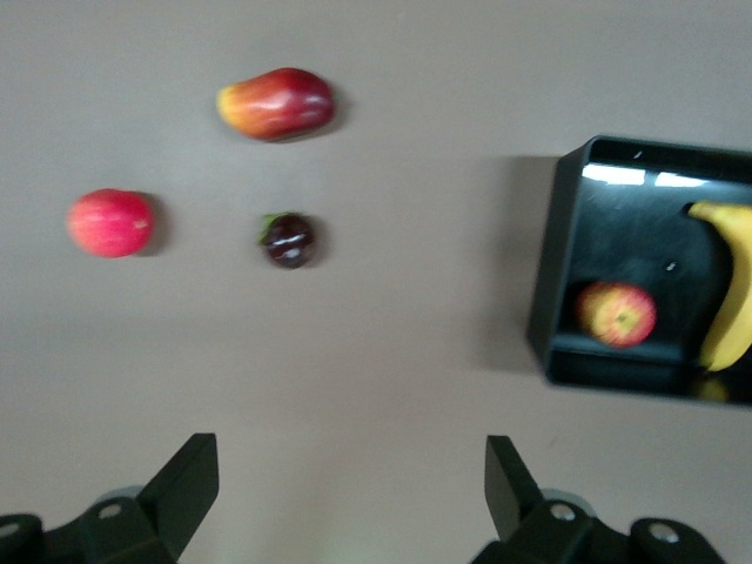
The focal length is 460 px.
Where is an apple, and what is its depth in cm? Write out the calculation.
Position in the image: (617, 314)
Opposite edges: (612, 347), (618, 283)
Span in the image = √((618 − 612)² + (347 − 283)²) = 64 px
Physical span ≈ 6.8 cm
Distance from the camera = focal length × physical span ÷ span in the image = 460 × 6.8 ÷ 64 = 48.9 cm
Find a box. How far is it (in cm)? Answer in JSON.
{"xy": [552, 294], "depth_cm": 45.6}
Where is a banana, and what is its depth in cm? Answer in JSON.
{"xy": [734, 294], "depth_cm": 50.1}
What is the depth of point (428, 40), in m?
0.483
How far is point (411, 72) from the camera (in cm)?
49.0
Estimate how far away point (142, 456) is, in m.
0.602
